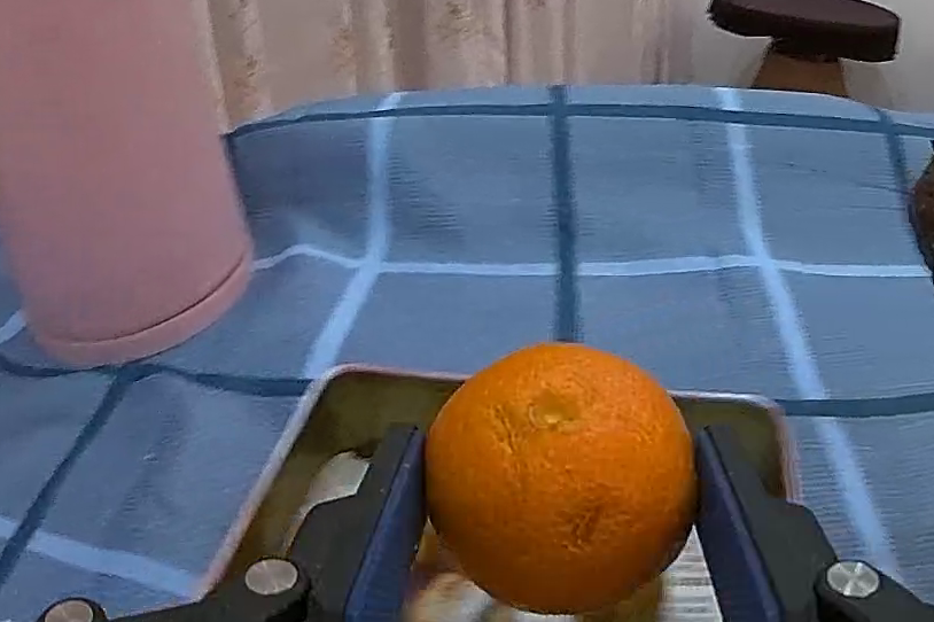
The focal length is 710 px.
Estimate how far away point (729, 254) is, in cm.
36.5
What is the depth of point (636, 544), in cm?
9.9
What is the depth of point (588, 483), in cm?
9.9
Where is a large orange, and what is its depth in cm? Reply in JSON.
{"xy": [557, 456], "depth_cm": 10.1}
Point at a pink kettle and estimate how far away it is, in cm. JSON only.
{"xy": [85, 88], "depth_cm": 24.3}
